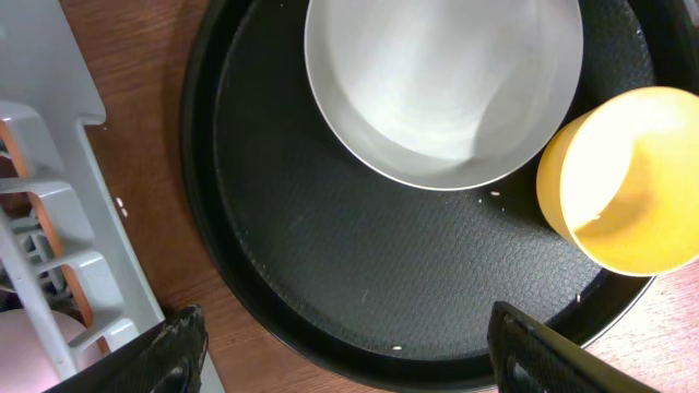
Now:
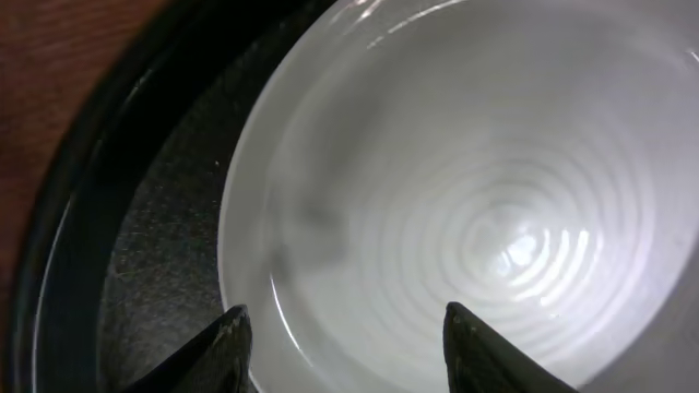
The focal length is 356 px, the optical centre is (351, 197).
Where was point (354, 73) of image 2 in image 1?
out of view
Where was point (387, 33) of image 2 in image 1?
out of view
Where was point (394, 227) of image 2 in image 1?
[378, 43]
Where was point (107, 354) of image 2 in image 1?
[224, 115]
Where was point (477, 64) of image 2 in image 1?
out of view
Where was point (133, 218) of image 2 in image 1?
[245, 37]
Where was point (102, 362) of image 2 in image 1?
[221, 121]
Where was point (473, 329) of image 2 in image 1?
on the gripper
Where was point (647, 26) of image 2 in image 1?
out of view
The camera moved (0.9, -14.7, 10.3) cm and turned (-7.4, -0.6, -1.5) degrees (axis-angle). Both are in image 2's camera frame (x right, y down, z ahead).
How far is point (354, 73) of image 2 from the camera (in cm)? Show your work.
Same point in image 1: out of view, so can't triangulate
Estimated depth ~ 11.2 cm
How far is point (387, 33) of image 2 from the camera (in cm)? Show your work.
Same point in image 1: out of view, so can't triangulate
Estimated depth ~ 10.9 cm
